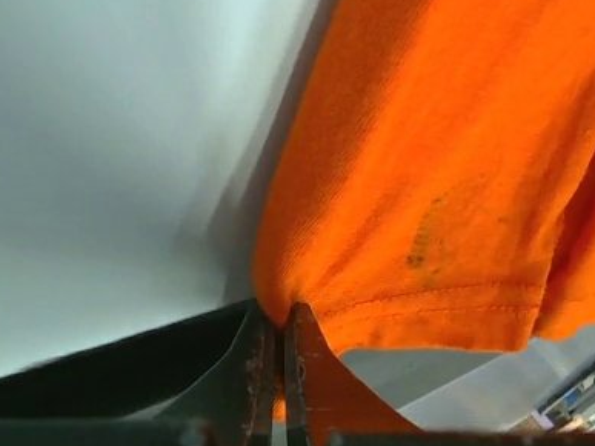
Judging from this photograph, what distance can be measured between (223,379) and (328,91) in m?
0.058

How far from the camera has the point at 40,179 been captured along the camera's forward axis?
0.307 feet

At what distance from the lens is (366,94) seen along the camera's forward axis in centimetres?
11.7

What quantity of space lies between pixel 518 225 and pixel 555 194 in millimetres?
15

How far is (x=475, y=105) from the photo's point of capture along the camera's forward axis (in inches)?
5.74

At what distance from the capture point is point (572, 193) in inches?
7.88

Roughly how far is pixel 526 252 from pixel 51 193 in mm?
167

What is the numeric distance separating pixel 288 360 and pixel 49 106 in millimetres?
55

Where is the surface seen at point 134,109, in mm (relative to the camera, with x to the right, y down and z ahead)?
(-26, -18, 94)

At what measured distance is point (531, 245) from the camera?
210 mm

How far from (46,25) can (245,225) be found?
67 millimetres

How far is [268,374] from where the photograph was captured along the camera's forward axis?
96 mm

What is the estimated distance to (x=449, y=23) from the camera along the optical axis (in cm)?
11.8

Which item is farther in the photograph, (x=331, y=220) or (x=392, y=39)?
(x=331, y=220)

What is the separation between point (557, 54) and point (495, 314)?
103mm

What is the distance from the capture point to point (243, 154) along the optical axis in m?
0.117

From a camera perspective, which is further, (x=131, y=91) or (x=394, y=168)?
(x=394, y=168)

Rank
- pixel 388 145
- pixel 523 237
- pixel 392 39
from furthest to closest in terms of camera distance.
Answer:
pixel 523 237, pixel 388 145, pixel 392 39

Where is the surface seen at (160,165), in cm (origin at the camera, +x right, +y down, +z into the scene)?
(-2.5, -1.1, 10.7)

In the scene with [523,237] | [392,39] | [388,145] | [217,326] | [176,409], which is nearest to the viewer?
[176,409]

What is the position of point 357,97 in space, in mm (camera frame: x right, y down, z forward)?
(11, -24, 117)

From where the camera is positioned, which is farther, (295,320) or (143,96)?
(295,320)

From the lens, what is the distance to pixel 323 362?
101 mm
